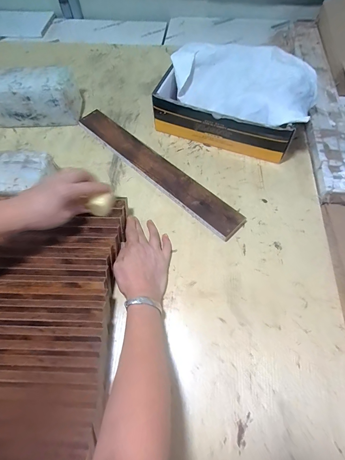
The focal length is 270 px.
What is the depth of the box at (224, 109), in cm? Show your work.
Edges: (151, 96), (316, 96)
Physical size: about 36.9 cm
Size in pixels = 316 - 151 = 165 px
Distance from the camera = focal length * physical size / size in pixels = 270 * 36.9 / 165 = 60.4 cm
